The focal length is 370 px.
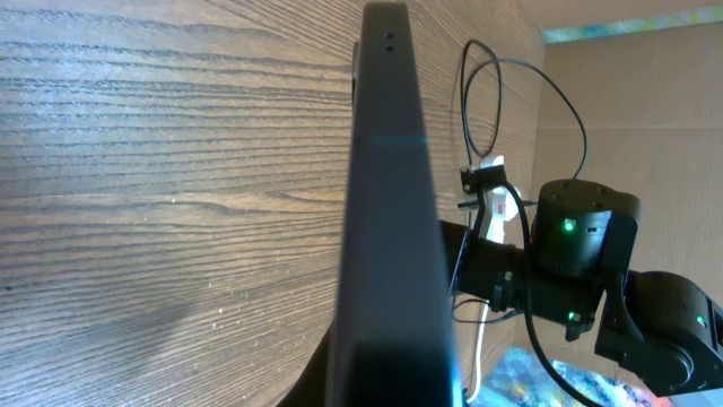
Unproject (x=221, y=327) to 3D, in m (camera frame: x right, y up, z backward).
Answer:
(-0.102, -0.089, -0.265)

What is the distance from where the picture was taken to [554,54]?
922mm

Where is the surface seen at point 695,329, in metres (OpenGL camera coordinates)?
(0.234, -0.088, -0.255)

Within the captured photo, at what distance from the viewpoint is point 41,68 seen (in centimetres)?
17.1

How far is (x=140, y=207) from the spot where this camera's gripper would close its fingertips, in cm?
17.6

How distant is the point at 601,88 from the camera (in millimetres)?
861

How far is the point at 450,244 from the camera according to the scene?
33.1 cm

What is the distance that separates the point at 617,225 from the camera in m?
0.263

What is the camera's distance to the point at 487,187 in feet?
1.212

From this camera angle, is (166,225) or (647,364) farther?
(647,364)

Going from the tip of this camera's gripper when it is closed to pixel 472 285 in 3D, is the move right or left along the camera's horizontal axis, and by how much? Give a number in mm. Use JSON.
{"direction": "right", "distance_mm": 102}

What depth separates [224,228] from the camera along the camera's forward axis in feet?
0.845

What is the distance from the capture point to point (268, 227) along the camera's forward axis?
0.947 feet

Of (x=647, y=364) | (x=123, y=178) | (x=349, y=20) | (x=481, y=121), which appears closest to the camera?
(x=123, y=178)

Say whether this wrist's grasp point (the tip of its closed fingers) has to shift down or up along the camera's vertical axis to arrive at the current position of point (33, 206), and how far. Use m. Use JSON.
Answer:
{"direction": "up", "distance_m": 0.033}

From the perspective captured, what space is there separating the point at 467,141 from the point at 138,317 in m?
0.492

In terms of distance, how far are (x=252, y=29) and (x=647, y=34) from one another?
3.074 feet

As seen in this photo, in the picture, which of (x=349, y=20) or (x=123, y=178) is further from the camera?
(x=349, y=20)

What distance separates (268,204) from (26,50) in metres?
0.160

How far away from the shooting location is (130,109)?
7.97 inches

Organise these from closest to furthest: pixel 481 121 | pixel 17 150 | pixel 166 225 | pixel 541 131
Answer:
pixel 17 150
pixel 166 225
pixel 481 121
pixel 541 131

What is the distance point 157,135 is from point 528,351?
1.104m

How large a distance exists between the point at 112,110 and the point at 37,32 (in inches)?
1.68

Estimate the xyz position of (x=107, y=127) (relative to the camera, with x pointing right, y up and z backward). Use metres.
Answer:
(-0.136, 0.041, -0.195)

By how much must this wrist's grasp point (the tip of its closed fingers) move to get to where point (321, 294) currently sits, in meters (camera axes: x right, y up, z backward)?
(-0.038, -0.052, -0.252)

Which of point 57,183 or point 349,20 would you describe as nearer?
point 57,183

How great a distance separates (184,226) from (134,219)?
0.030 metres
